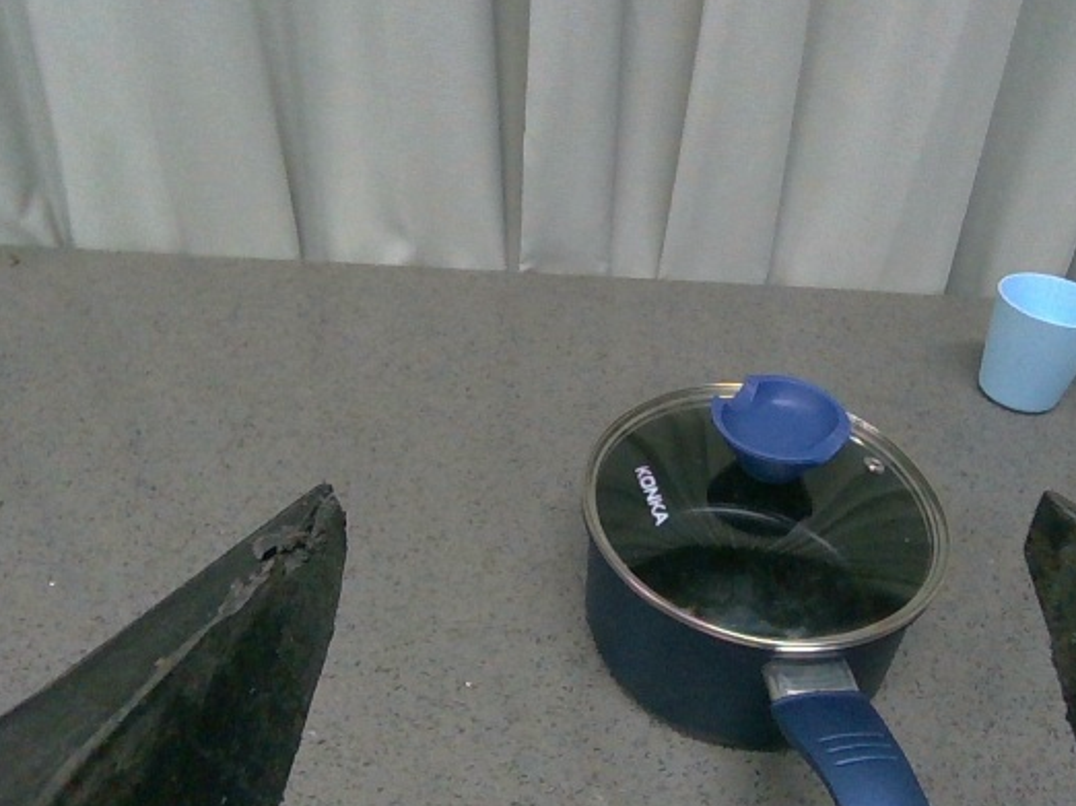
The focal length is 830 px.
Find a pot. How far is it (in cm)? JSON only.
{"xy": [755, 605], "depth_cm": 33.1}
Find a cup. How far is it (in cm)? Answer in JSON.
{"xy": [1048, 320], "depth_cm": 55.5}
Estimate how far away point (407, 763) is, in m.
0.354
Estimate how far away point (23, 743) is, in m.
0.061
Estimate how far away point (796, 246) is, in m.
0.728
